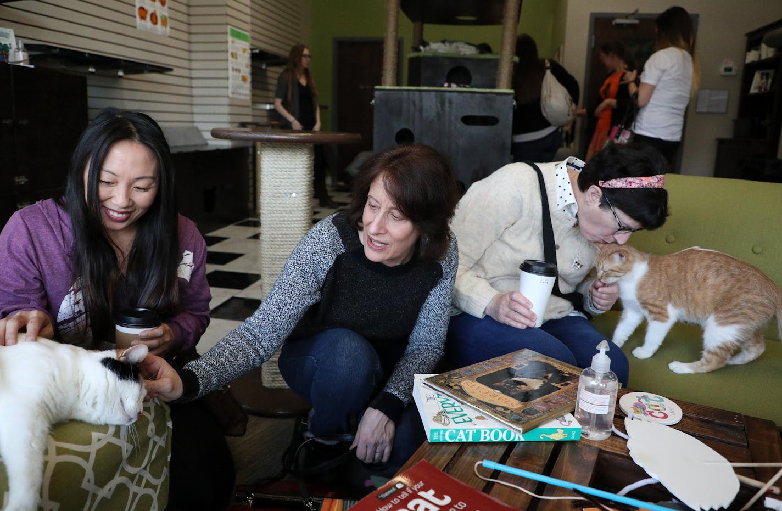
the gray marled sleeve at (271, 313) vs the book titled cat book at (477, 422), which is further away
It would be the gray marled sleeve.
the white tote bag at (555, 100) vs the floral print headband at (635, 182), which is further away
It would be the white tote bag.
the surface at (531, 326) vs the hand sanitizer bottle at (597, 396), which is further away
It would be the surface at (531, 326).
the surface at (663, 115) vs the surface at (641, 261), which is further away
It would be the surface at (663, 115).
